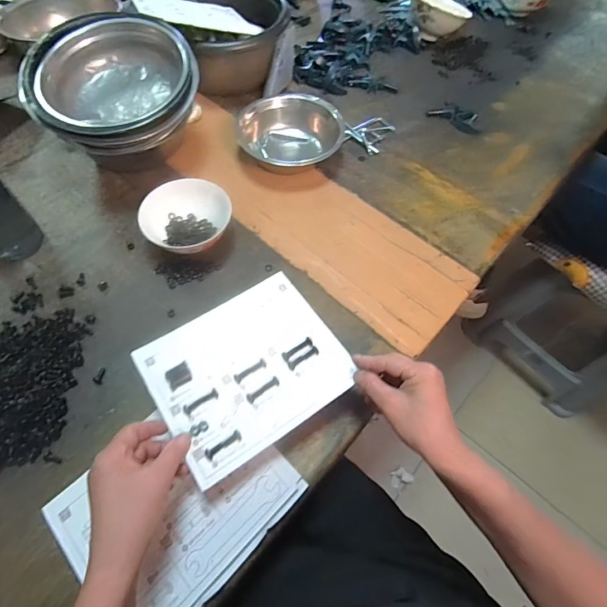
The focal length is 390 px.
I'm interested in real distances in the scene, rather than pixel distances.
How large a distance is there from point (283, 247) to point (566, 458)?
1.15 m

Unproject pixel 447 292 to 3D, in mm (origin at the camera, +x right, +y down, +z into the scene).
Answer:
(203, -16, 577)

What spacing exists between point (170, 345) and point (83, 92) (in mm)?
449

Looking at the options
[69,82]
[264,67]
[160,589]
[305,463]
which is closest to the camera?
[160,589]

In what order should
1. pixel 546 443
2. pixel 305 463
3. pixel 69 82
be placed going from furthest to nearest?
pixel 546 443, pixel 69 82, pixel 305 463

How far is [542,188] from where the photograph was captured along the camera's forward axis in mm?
688

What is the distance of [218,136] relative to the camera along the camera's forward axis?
2.248 ft

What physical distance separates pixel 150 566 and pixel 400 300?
0.43m

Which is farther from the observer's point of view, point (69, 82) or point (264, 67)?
point (264, 67)

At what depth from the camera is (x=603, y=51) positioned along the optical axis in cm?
89.9

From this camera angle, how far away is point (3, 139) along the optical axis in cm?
64.5

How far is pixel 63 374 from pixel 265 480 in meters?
0.29

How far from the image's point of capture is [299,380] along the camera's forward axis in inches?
17.55

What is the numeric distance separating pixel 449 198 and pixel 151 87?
523mm

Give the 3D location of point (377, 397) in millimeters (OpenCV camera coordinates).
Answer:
(74, 96, 414)

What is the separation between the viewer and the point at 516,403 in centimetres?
127.6

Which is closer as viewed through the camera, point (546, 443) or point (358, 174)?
point (358, 174)

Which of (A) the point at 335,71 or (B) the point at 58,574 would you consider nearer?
(B) the point at 58,574

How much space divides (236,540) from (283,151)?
0.60 meters

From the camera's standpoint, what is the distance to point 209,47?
0.66 meters

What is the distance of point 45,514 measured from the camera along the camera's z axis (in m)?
0.39

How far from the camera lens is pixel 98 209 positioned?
24.04 inches

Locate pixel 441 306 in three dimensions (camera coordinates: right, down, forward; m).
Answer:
(0.191, 0.003, 0.565)
